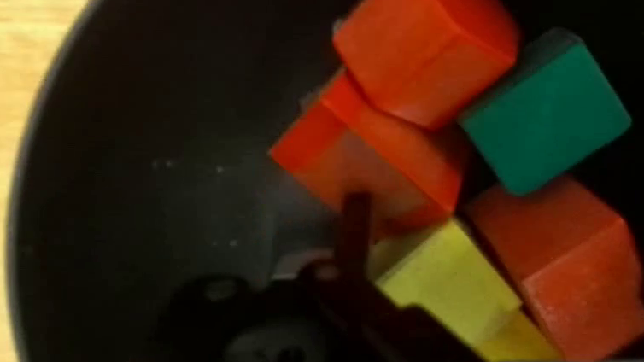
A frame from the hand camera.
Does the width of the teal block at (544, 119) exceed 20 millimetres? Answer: yep
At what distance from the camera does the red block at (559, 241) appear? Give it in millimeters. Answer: about 151 millimetres
